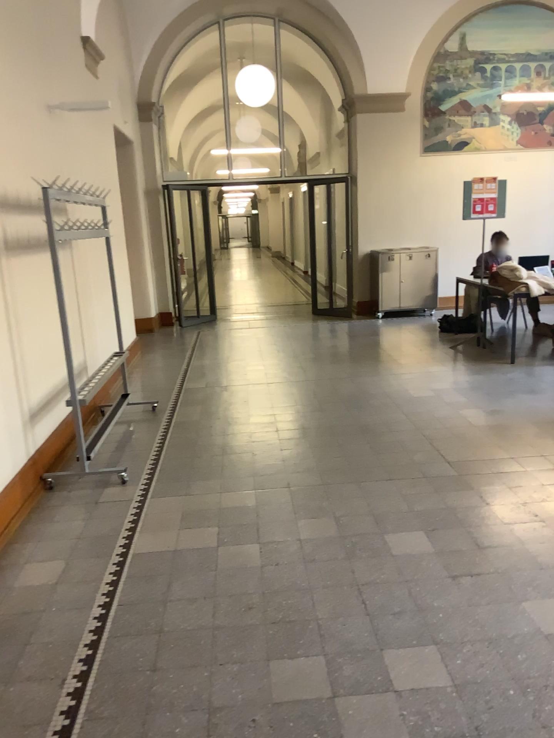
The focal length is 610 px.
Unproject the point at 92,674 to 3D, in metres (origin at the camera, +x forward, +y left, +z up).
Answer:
(2.12, 0.64, -1.09)

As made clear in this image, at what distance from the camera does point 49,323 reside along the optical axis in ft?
12.5

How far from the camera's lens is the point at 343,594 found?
2500mm

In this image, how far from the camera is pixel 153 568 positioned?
2760 mm

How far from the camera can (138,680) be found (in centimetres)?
208

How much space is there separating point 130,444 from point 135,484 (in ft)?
2.30

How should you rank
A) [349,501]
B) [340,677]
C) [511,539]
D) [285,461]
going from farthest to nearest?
1. [285,461]
2. [349,501]
3. [511,539]
4. [340,677]

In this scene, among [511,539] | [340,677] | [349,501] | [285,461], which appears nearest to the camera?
[340,677]

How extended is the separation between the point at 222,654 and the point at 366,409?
2.86 meters

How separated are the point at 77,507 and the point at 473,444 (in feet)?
8.17

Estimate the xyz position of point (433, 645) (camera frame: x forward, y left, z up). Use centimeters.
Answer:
(217, -56, -101)

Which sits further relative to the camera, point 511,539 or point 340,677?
point 511,539

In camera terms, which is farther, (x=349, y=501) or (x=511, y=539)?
(x=349, y=501)

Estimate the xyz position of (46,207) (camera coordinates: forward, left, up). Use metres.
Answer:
(3.17, 1.19, 0.80)

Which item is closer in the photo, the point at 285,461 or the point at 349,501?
the point at 349,501

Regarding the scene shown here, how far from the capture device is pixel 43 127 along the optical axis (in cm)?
429

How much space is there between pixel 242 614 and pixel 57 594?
0.82 metres

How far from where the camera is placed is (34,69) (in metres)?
4.08

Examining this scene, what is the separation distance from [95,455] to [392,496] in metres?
2.00

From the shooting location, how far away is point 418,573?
261cm

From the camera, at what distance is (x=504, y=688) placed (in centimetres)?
196

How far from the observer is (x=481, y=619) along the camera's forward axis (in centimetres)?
228

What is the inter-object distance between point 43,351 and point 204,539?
161cm
